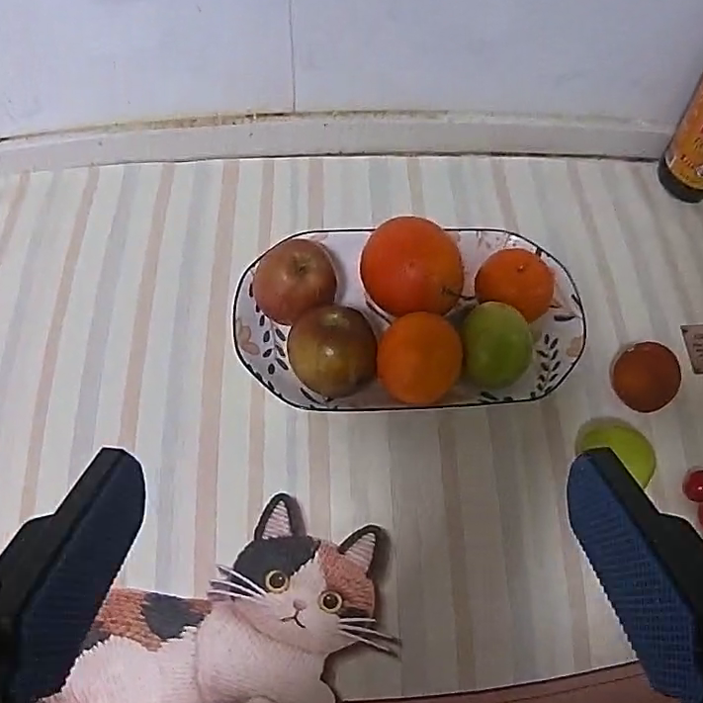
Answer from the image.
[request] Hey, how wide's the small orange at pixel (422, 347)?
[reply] 5.9cm
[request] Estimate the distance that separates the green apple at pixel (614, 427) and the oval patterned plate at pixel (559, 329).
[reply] 9.7cm
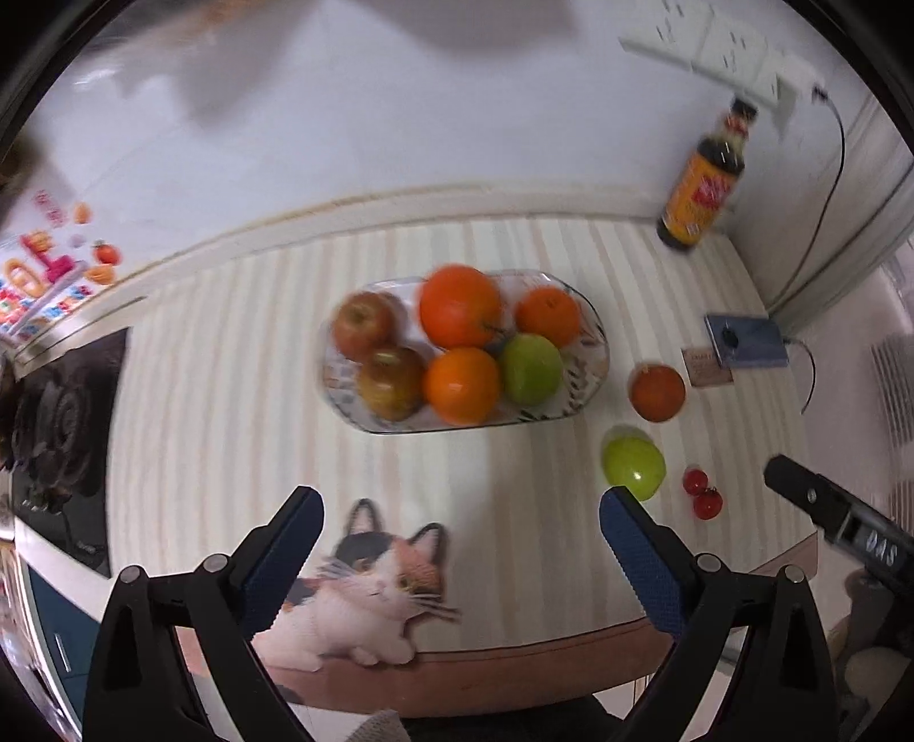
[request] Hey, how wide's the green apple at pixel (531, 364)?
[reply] 5.1cm
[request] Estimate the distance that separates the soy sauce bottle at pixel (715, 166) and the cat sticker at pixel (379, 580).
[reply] 55.3cm
